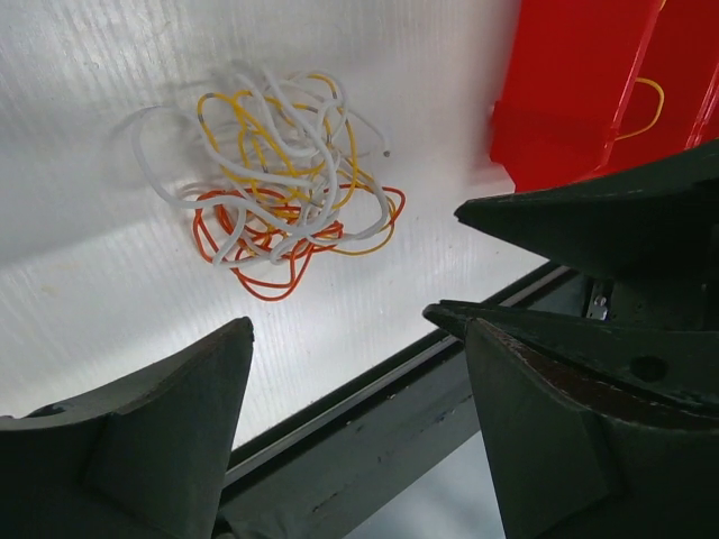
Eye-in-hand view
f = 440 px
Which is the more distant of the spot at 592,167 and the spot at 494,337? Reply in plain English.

The spot at 592,167 is further away.

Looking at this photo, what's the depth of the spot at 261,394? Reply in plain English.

Roughly 10.2 in from the viewpoint.

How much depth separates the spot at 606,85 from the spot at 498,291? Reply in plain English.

It's 6.2 in farther away.

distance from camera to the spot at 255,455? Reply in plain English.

Close to 11.1 in.

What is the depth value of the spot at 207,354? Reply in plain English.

Approximately 4.3 in.

